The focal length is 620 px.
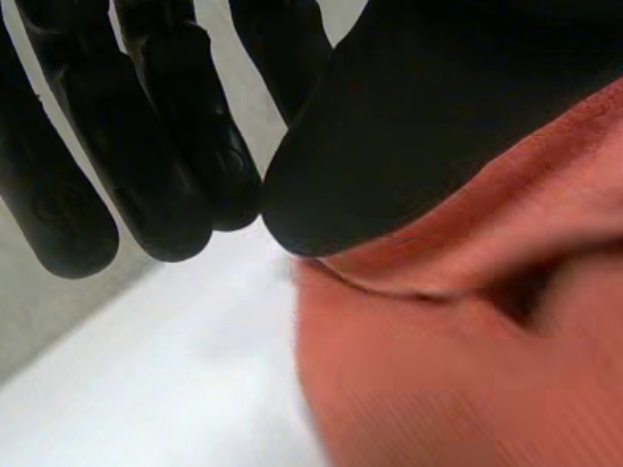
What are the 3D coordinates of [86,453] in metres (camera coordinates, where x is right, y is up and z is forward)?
(-0.157, -0.154, 0.412)

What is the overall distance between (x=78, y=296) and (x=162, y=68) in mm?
540

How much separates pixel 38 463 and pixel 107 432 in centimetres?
5.9

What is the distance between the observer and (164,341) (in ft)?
1.655

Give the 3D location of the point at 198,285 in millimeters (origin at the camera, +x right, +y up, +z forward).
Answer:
(-104, -49, 567)

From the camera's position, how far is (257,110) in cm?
73.3

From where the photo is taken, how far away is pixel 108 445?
40.8 centimetres

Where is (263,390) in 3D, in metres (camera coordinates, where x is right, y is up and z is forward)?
(-0.030, -0.099, 0.385)

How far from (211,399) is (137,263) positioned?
0.296 meters

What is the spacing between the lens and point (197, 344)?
1.555 feet

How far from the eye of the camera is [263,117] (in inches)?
29.03

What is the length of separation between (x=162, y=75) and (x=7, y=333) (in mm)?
542

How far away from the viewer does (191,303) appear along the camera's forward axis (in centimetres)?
54.3

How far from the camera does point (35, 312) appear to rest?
0.604m

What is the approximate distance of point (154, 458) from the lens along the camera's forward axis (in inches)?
14.77

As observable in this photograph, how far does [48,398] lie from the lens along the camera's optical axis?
1.678 feet
